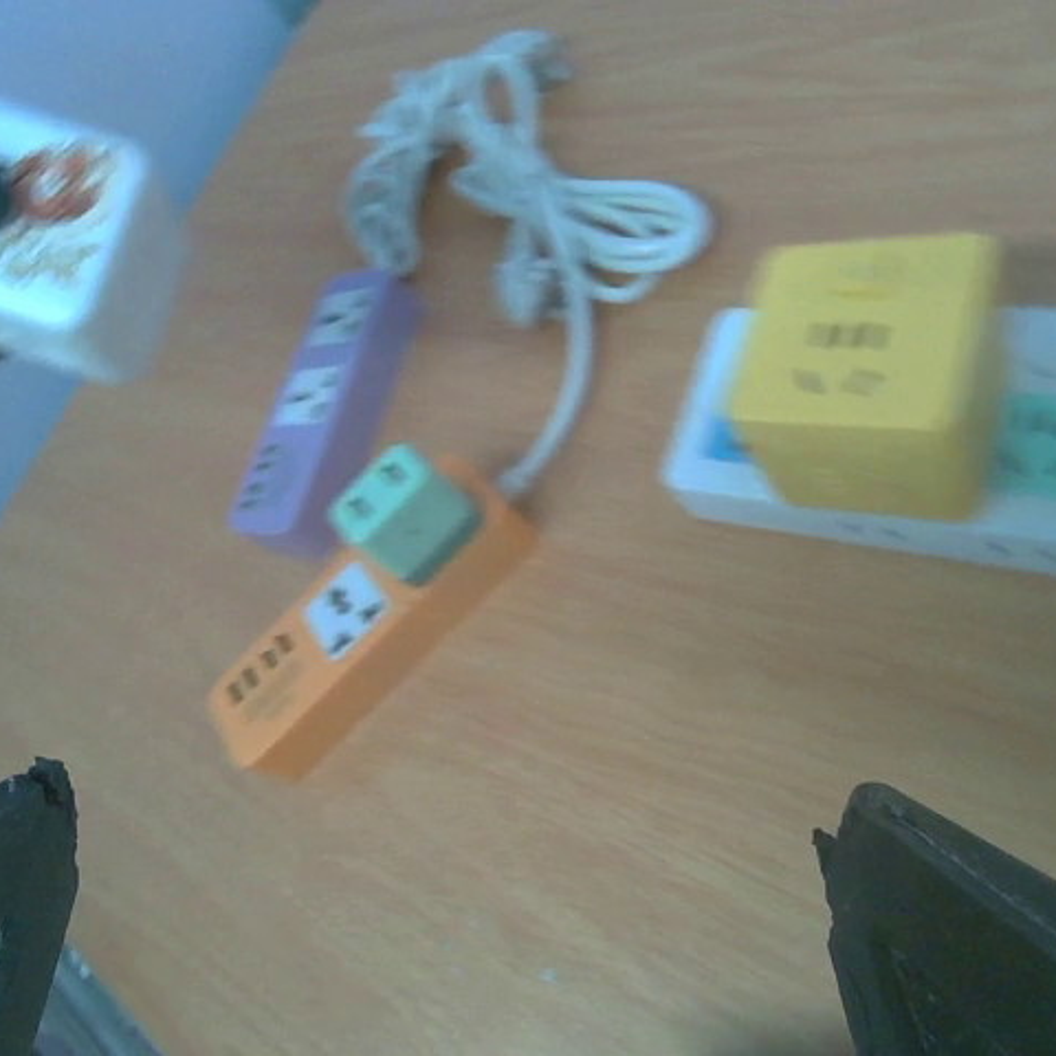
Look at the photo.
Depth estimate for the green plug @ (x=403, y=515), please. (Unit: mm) Approximately 320 mm.
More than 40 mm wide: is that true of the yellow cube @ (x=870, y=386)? Yes
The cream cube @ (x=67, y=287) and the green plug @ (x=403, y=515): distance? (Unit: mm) Best guess: 139 mm.
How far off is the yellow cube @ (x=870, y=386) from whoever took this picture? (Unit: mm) 221 mm or so.
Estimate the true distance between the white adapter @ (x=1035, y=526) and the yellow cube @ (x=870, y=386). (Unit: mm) The distance is about 69 mm.
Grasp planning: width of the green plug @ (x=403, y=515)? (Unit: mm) Close to 49 mm.
